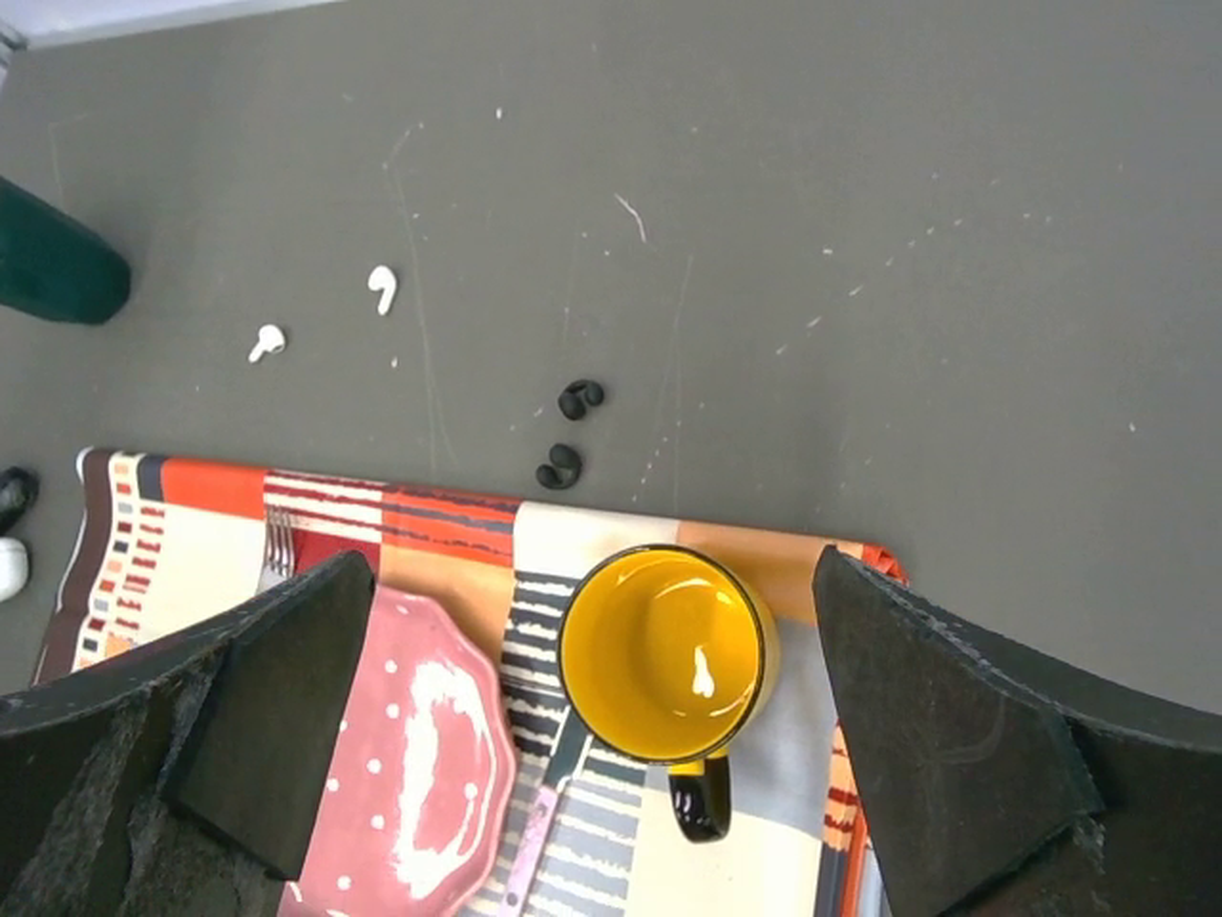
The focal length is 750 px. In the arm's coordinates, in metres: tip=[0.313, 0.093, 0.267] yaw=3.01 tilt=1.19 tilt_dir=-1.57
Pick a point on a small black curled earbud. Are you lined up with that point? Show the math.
Small black curled earbud: pixel (558, 476)
Where the gripper would land if it went straight down: (751, 641)
Error right in the image: about -0.106 m
Error up in the image: about 0.095 m
Image right, in the arm's axes = (cos(yaw), sin(yaw)) = (cos(3.01), sin(3.01)) = (-0.991, 0.131)
Image up, in the arm's axes = (-sin(yaw), cos(yaw)) = (-0.131, -0.991)
Move = error right * image right + error up * image up = -0.106 * (-0.991, 0.131) + 0.095 * (-0.131, -0.991) = (0.093, -0.108) m
Goal = tip + move = (0.313, 0.093) + (0.093, -0.108) = (0.406, -0.015) m
Distance to move = sqrt(0.093^2 + (-0.108)^2) = 0.143 m
Lined up (within 0.02 m)? 0.143 >= 0.02, so no
